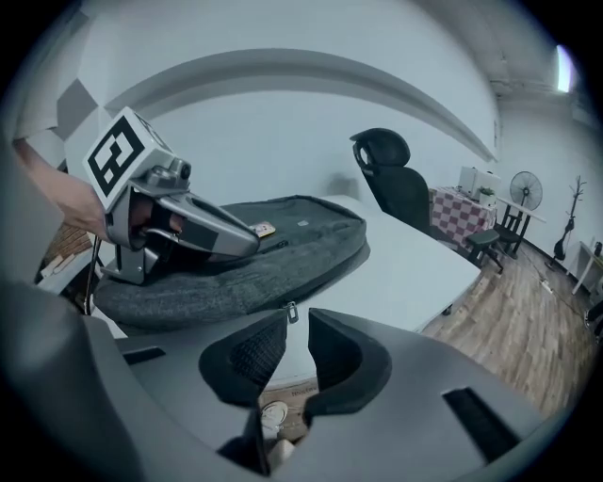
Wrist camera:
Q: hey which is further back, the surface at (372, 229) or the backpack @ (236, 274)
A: The surface at (372, 229), I'd say.
